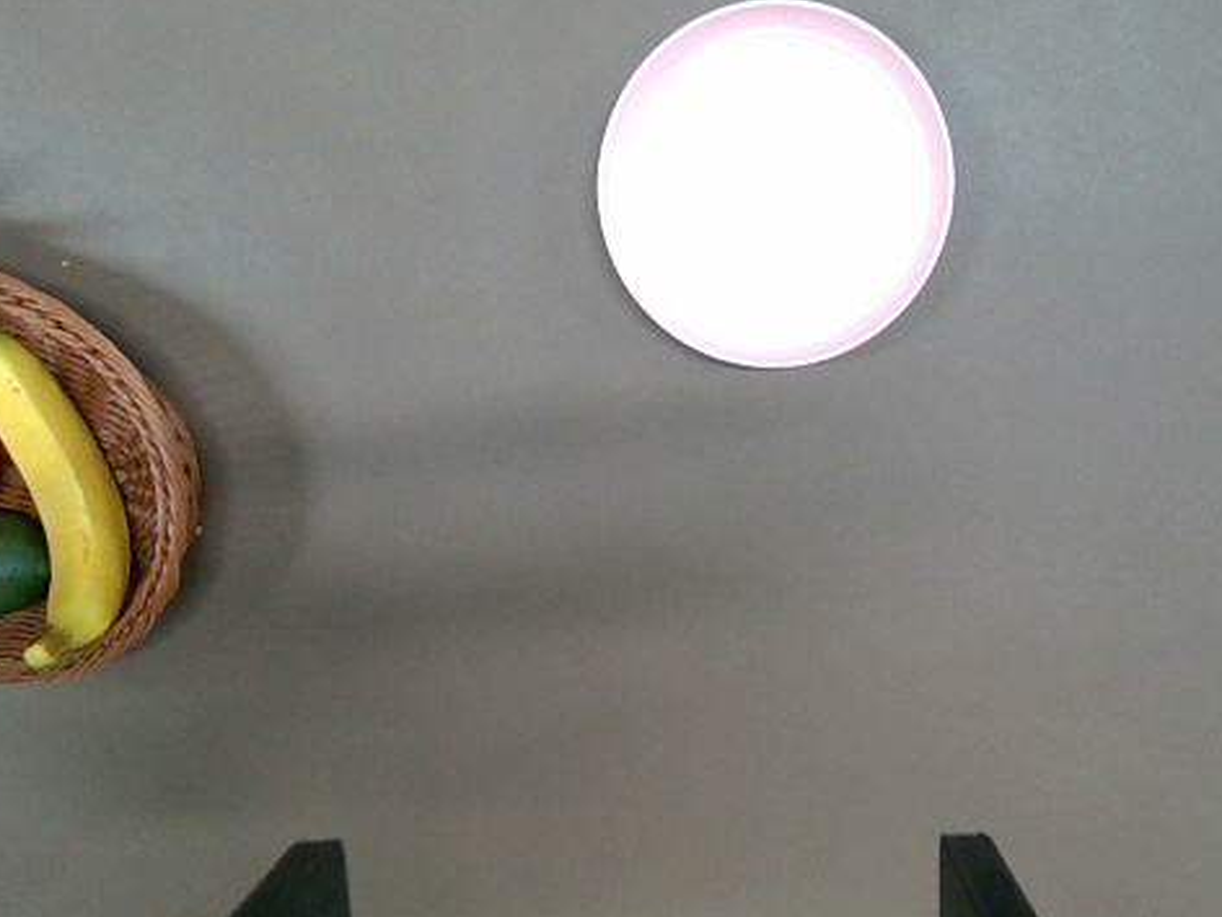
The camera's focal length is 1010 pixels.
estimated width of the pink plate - 198 mm
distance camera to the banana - 585 mm
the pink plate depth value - 565 mm
